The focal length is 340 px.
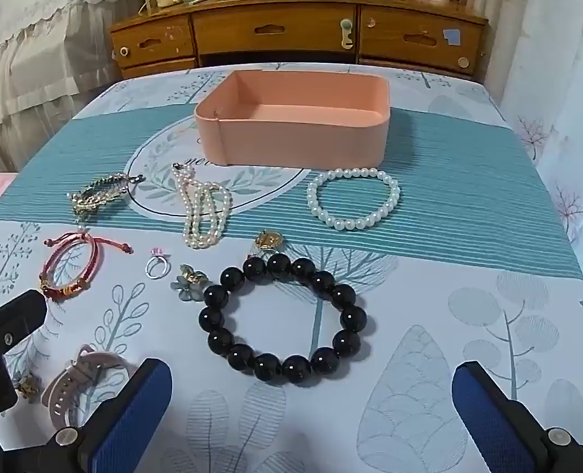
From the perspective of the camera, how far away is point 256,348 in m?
0.186

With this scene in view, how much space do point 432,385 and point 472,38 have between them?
93.8 centimetres

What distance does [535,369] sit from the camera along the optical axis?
0.511 feet

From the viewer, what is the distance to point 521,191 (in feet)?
0.880

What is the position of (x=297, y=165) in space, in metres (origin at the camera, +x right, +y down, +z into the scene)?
(0.005, -0.064, 0.297)

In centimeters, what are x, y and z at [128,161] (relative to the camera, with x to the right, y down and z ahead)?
(-18.2, -8.8, 34.3)

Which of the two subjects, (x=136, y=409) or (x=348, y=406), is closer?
(x=136, y=409)

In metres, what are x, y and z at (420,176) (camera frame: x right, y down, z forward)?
(0.114, -0.056, 0.284)

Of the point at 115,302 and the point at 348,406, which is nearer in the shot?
the point at 348,406

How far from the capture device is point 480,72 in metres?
0.765

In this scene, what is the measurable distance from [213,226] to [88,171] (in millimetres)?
217

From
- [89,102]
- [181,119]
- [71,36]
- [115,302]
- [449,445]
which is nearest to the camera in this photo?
[449,445]

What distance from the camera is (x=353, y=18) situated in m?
0.781

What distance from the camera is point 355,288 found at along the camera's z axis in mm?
209

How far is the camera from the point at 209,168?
1.024ft

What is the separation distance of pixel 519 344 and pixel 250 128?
0.259m

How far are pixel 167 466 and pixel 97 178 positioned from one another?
0.305 meters

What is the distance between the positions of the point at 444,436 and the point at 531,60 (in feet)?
2.163

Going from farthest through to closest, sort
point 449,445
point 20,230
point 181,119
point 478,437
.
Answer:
point 181,119 > point 20,230 > point 449,445 > point 478,437

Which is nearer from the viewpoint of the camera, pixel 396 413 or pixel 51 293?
pixel 396 413

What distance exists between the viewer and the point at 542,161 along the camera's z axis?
17.37 inches

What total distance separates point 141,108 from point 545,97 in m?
0.682

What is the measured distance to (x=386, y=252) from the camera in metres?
0.227
